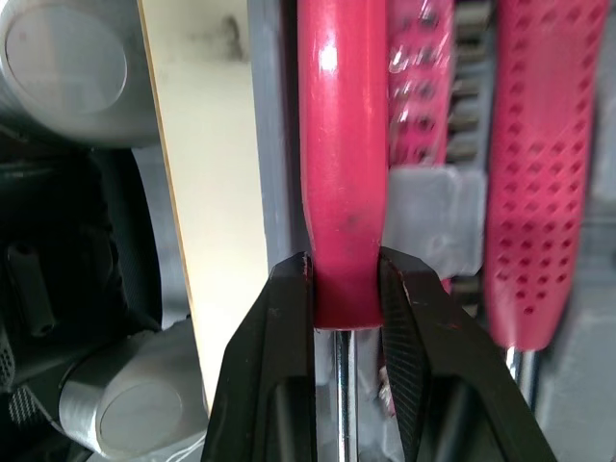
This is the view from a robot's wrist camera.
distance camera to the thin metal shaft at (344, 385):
4.1 inches
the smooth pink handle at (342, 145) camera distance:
3.2 inches
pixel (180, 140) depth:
5.4 inches
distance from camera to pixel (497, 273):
4.0 inches
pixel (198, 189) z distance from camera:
5.5 inches
